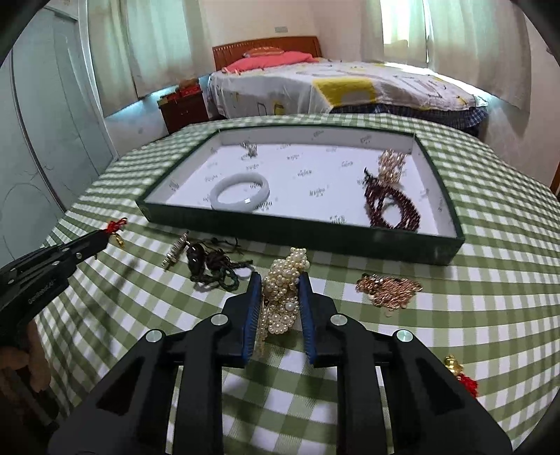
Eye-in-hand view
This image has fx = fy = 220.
The open tray @ [451, 224] — depth? Answer: 14.1 cm
camera distance: the point at [288, 41] less than the point at [329, 65]? Return a boolean. Answer: False
From the point at [403, 234], how far is the open tray @ [451, 224]? Answer: 6.2 cm
Find the distance between the point at [212, 188] and the point at [345, 68]. Answer: 111.8 cm
What's the distance from my viewpoint to the point at [430, 139]? Answer: 29.7 cm
Estimate depth: the point at [403, 234]. Answer: 13.3 cm
